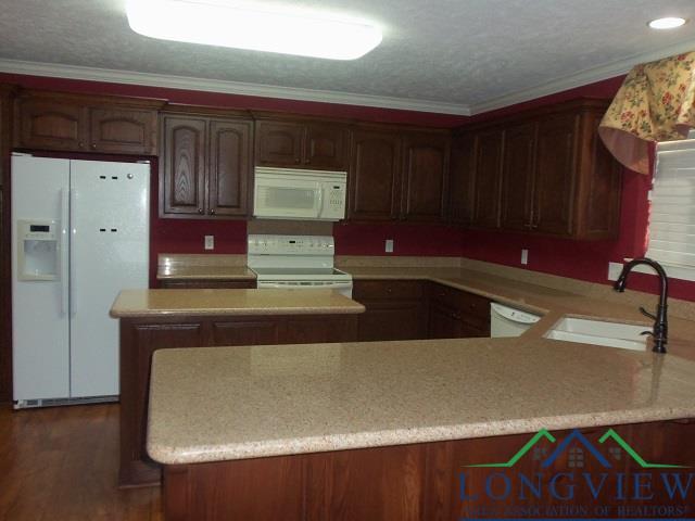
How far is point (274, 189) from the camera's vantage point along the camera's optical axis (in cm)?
452

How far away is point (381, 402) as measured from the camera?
1.42 meters

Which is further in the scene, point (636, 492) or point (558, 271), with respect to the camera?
point (558, 271)

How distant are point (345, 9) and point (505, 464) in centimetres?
220

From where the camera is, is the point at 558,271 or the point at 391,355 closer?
the point at 391,355

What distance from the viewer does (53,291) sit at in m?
3.88

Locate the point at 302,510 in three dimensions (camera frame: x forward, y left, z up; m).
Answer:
(1.38, 0.11, -0.61)

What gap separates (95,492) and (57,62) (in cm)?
298

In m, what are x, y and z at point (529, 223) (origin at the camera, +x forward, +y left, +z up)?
(3.97, -1.27, 0.26)

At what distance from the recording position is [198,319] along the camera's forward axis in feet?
9.27

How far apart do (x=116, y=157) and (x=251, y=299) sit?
2054mm

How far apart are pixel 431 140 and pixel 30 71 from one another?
317 cm

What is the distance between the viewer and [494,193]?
14.4 feet

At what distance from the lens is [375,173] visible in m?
4.82

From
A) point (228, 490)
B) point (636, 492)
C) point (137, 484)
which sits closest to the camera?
point (228, 490)

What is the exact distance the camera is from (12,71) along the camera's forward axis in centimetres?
414

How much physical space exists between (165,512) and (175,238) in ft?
11.9

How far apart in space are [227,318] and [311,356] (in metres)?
1.12

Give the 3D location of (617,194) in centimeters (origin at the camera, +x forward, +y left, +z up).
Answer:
(358, -170, 41)

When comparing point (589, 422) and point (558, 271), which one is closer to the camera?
point (589, 422)

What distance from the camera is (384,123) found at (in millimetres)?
4781

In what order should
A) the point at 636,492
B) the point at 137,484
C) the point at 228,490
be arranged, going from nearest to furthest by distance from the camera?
1. the point at 228,490
2. the point at 636,492
3. the point at 137,484

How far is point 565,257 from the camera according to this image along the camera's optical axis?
4.15 metres
